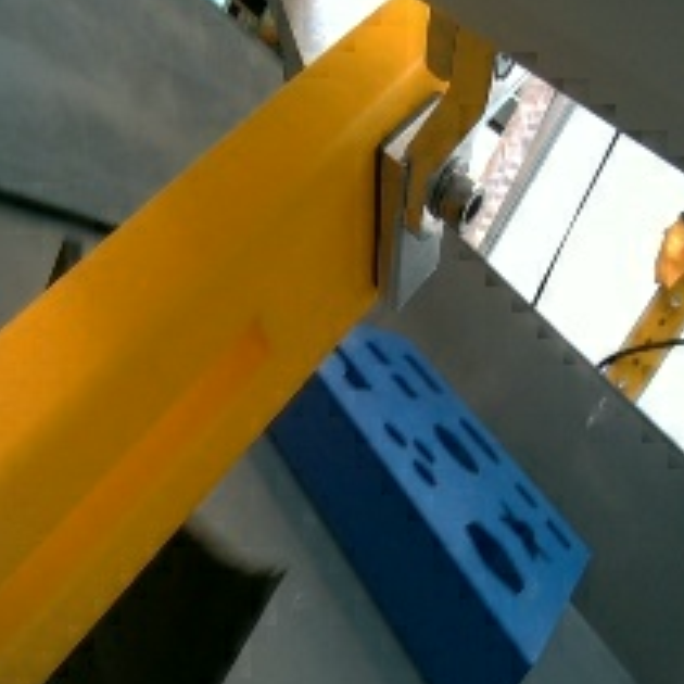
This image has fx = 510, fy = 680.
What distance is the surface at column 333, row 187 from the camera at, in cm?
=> 11.1 centimeters.
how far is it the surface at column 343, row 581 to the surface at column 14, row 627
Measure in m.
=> 0.204 meters.
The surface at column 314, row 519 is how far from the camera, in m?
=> 0.308 meters.
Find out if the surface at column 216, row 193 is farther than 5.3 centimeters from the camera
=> Yep.
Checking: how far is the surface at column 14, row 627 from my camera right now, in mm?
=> 101 millimeters.
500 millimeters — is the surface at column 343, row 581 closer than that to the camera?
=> Yep.
